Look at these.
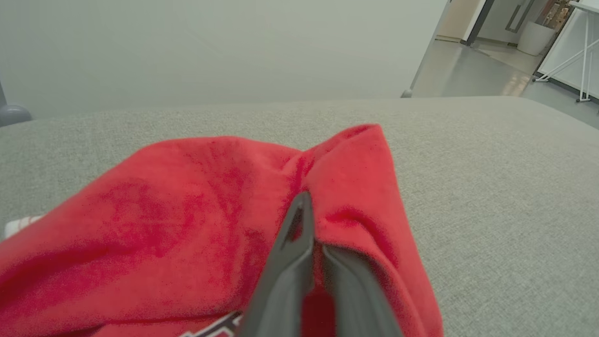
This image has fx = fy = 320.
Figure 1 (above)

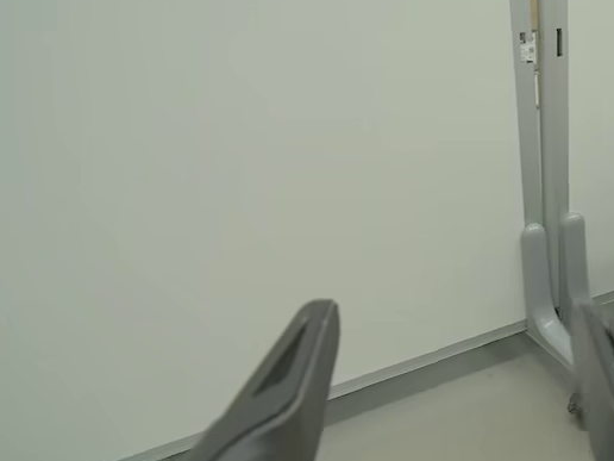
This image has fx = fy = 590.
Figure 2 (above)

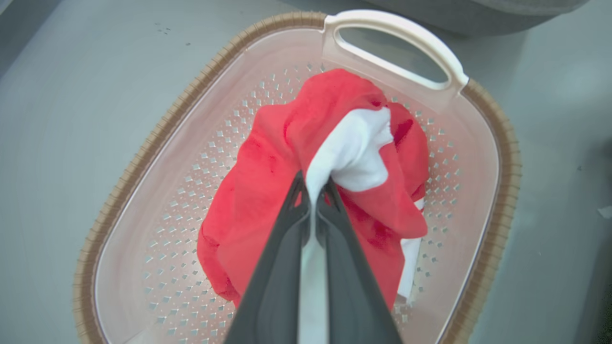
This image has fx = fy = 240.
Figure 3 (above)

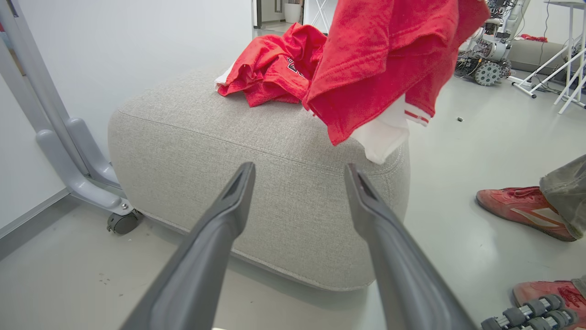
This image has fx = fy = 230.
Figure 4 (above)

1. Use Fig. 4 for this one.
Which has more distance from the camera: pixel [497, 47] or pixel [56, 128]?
Pixel [497, 47].
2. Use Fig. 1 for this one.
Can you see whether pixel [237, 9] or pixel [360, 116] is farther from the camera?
Pixel [237, 9].
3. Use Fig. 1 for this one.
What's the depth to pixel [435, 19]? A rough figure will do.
87 centimetres.
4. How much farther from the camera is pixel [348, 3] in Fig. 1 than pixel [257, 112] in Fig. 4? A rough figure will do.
34 centimetres.
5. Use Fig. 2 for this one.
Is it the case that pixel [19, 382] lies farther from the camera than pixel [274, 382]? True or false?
True.
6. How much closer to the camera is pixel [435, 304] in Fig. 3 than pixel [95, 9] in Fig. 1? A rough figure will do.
30 centimetres.
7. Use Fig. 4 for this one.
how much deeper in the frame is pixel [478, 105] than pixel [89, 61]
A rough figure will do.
99 centimetres.
